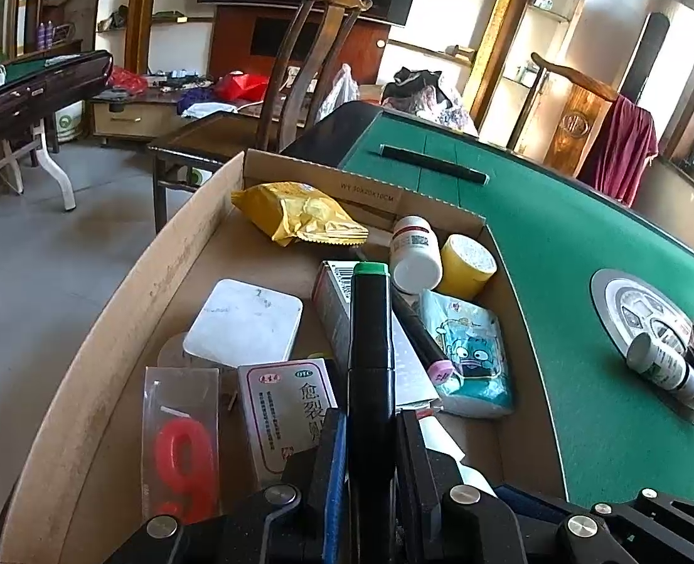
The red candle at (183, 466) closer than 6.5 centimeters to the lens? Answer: No.
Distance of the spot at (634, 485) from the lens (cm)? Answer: 17.4 centimeters.
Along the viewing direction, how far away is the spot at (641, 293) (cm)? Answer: 37.2 centimeters.
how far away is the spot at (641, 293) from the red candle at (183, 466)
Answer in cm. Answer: 49.0 centimeters.
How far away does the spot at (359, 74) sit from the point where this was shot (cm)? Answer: 203.6 centimeters.
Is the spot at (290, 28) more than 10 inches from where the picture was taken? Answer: Yes.
